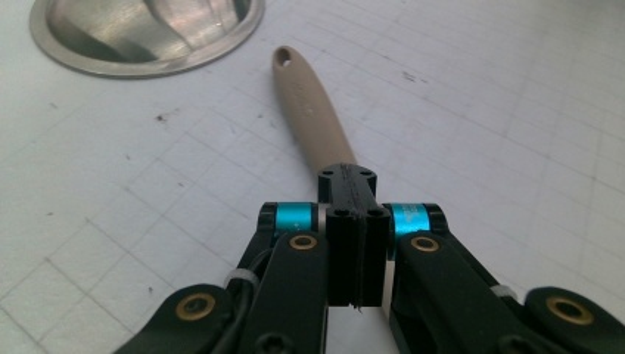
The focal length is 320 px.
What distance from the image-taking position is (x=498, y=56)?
0.707 ft

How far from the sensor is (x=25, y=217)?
0.451 ft

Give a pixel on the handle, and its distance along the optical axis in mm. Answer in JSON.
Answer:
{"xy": [313, 123], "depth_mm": 158}

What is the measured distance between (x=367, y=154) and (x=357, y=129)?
17 millimetres

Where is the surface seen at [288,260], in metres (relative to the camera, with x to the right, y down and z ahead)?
(-0.005, 0.016, 0.061)

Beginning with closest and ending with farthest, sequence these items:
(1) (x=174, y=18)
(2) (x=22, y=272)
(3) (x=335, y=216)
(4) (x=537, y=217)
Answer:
(3) (x=335, y=216)
(2) (x=22, y=272)
(4) (x=537, y=217)
(1) (x=174, y=18)

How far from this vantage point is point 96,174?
0.493 ft

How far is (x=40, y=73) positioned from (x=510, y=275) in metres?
0.27

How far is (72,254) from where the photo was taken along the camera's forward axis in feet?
0.43

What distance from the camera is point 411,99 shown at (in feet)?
0.62

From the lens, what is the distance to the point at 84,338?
0.12 m

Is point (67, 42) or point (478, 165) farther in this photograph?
point (67, 42)

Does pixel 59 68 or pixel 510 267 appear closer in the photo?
pixel 510 267

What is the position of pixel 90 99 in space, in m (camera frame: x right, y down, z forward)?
(-0.121, -0.042, 0.173)

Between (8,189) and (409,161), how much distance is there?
18.9 centimetres

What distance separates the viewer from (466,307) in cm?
5.0

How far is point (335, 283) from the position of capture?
76mm

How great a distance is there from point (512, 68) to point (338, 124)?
0.449ft
